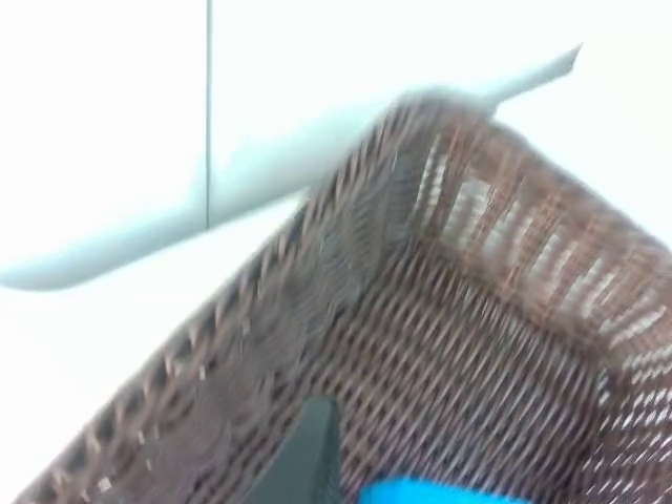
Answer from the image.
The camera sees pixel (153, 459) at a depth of twenty-three centimetres.
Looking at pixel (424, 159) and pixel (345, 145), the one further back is pixel (345, 145).
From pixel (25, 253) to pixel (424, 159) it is nineteen centimetres.
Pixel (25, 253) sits thirty centimetres from the camera.
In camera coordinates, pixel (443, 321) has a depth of thirty-one centimetres.
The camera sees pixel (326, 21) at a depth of twenty-eight centimetres.
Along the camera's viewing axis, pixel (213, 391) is twenty-four centimetres out.
